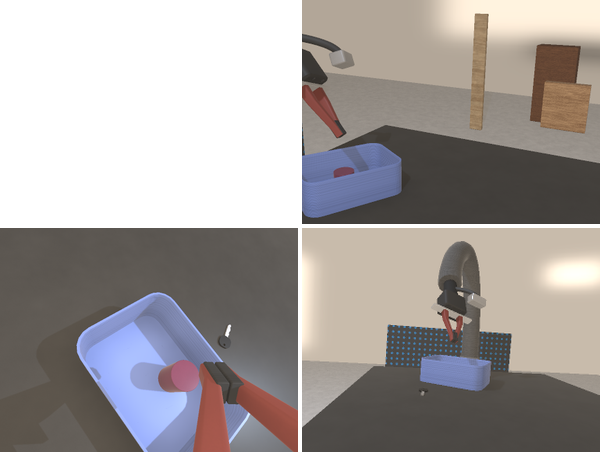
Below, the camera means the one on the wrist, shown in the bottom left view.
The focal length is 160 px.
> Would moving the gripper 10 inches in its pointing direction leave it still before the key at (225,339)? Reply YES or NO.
NO
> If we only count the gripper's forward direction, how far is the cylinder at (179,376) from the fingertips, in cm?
Looking down the gripper's axis, the fingertips are behind the cylinder at (179,376) by 4.7 centimeters.
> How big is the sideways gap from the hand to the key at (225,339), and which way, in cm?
Measured sideways from the fingers, the position of the key at (225,339) is 7.4 centimeters right.
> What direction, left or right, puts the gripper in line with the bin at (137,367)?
The bin at (137,367) is positioned to the gripper's left.
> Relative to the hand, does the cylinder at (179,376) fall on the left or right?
In the photo, the cylinder at (179,376) is found to the left of the gripper.
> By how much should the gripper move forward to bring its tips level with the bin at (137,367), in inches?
The forward offset of the bin at (137,367) from the gripper's fingertips along the tool axis is 3.2 inches.
